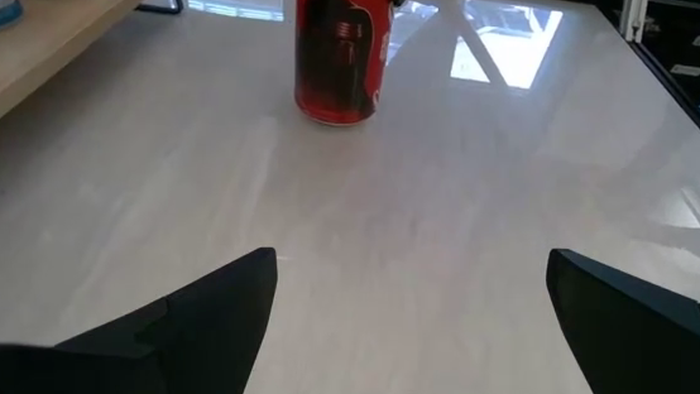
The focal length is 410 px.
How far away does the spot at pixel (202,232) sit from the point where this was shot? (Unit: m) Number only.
0.233
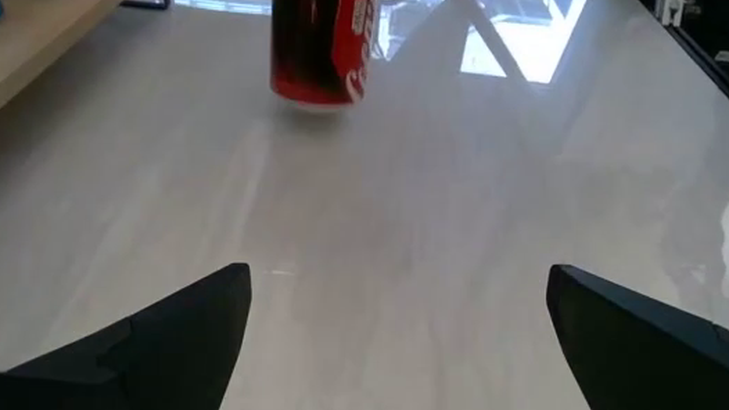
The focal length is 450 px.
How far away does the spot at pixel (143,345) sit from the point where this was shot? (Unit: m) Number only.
0.065
